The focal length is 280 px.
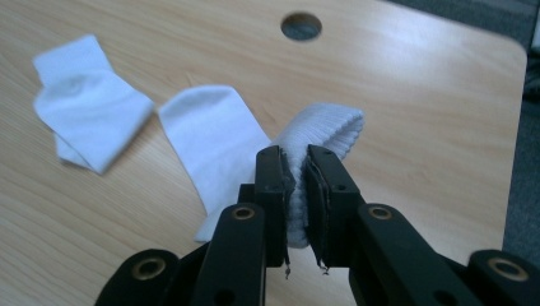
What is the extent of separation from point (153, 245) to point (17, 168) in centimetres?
15.8

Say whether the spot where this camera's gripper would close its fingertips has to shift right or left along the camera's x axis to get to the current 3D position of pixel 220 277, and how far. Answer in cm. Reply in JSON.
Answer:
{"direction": "left", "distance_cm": 1.8}

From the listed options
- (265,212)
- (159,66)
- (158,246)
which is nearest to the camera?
(265,212)

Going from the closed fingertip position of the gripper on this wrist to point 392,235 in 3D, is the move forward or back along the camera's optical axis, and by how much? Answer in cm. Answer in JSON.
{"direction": "back", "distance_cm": 5.1}

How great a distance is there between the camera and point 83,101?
288 millimetres

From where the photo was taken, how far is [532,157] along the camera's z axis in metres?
0.946

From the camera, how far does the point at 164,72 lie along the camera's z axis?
0.306 m

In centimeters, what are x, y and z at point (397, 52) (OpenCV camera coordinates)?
(14.7, -11.4, 31.6)

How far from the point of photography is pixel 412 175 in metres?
0.259

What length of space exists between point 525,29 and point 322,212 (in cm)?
156.3

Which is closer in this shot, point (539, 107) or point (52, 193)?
point (52, 193)

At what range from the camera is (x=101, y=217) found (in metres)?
0.245

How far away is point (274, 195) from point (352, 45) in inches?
11.63

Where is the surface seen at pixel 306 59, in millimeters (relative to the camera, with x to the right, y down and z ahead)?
(42, -105, 312)

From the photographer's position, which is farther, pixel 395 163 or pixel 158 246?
pixel 395 163

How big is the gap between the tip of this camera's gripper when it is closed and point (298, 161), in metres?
0.006

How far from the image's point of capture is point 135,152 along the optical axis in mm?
269

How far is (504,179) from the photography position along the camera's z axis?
0.846 feet

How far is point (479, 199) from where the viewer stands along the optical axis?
25.0cm

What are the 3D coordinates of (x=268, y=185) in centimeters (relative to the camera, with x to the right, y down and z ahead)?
(0.0, 0.9, 8.0)

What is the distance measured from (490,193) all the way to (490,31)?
49.08 inches

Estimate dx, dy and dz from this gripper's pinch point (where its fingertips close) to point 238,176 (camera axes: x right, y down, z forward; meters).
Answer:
(-0.037, 0.016, 0.146)

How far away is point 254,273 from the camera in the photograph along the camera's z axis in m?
0.052

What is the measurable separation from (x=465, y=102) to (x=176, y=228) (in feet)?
1.035

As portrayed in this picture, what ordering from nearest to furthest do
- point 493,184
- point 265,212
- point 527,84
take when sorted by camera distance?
1. point 265,212
2. point 493,184
3. point 527,84

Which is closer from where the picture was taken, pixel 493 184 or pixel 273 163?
pixel 273 163

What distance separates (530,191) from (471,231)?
95.0 centimetres
